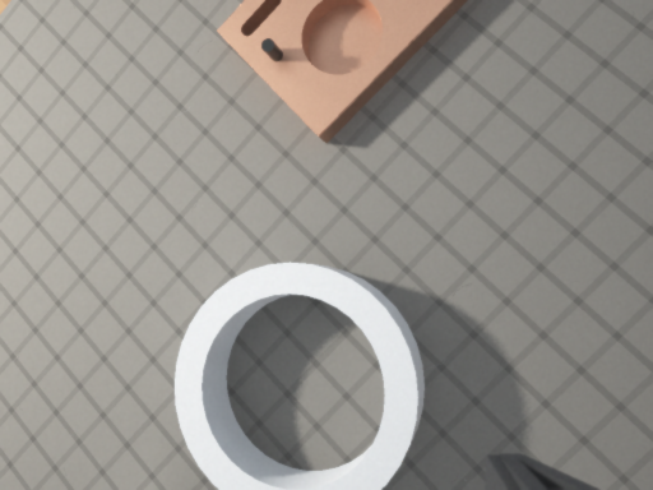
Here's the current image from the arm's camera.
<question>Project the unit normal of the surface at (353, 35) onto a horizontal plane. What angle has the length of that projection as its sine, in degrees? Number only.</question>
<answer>0</answer>
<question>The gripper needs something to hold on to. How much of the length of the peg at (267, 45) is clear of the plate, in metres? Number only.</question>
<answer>0.011</answer>
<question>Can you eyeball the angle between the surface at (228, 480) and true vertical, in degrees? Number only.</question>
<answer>90</answer>
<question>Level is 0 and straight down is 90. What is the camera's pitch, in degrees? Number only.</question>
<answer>74</answer>
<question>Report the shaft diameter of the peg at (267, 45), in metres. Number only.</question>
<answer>0.006</answer>
